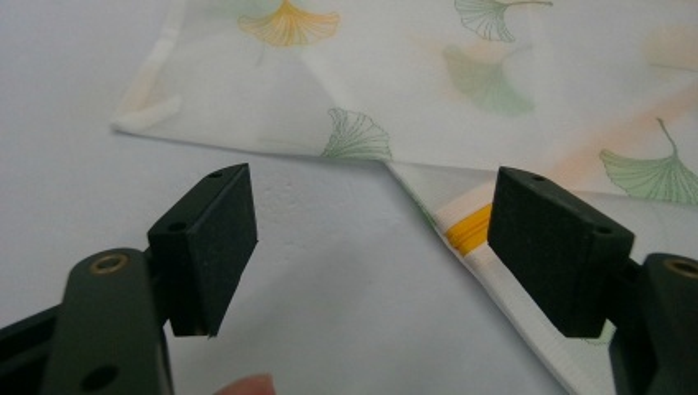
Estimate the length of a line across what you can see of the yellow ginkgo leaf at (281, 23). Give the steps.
Actual size: about 5.7 cm
Endpoints: (239, 23), (338, 23)
Size in the image = 338 - 239 = 99 px
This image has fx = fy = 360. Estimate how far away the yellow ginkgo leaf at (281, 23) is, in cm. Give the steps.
Depth = focal length * actual size / size in the image = 360 * 5.7 / 99 = 20.7 cm
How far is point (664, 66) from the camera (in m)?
0.199
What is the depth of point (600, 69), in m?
0.197
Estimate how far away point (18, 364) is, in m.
0.061
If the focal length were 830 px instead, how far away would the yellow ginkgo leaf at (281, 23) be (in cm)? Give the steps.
Depth = focal length * actual size / size in the image = 830 * 5.7 / 99 = 47.8 cm
